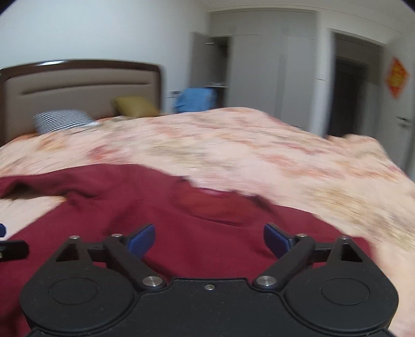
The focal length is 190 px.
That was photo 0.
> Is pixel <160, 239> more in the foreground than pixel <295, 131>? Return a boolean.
true
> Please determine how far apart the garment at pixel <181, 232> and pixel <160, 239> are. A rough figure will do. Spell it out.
three centimetres
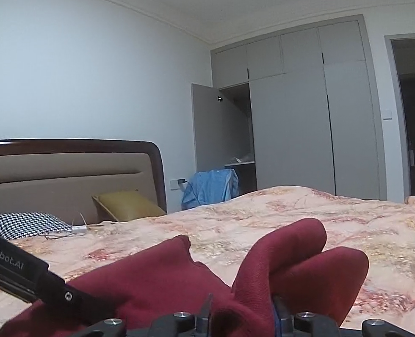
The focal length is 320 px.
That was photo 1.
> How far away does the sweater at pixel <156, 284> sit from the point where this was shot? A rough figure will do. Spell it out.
sixteen centimetres
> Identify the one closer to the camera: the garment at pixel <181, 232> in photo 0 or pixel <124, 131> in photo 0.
the garment at pixel <181, 232> in photo 0
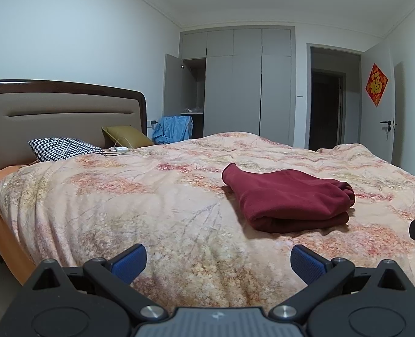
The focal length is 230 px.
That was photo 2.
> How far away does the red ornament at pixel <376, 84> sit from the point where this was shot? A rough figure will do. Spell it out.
two hundred eleven centimetres
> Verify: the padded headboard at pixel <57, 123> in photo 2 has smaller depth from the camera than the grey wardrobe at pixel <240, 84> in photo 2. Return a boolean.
true
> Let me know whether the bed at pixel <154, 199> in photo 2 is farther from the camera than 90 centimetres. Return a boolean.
false
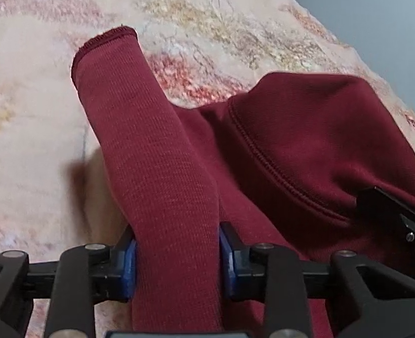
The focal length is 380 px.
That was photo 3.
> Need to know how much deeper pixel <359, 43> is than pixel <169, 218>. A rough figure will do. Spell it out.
one hundred seventy-five centimetres
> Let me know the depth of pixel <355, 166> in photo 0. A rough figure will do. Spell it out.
fifty-six centimetres
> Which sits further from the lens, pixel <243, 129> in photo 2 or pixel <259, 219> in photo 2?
pixel <243, 129> in photo 2
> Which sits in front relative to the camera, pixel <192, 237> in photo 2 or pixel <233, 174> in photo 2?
pixel <192, 237> in photo 2
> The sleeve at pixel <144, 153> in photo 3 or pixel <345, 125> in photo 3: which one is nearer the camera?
the sleeve at pixel <144, 153> in photo 3
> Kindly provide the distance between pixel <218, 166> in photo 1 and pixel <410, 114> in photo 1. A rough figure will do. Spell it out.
two hundred seventy-two centimetres
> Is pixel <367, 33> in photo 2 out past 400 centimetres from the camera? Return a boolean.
false
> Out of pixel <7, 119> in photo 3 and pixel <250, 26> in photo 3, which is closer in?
pixel <7, 119> in photo 3
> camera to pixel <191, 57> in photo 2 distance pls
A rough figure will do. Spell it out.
three hundred thirty-one centimetres
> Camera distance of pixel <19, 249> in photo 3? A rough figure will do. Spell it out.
nineteen centimetres
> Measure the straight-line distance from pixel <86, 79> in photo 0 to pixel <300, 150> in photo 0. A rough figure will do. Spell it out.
one hundred sixty-nine centimetres
